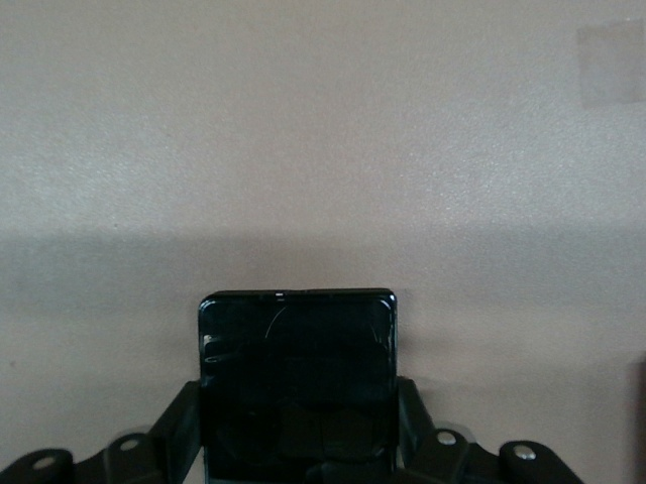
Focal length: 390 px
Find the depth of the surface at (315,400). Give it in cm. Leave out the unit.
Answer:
13.4
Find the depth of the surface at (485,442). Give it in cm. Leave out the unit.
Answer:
14.8
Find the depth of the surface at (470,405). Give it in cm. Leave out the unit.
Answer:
14.7
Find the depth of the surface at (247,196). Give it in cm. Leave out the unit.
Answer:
14.2
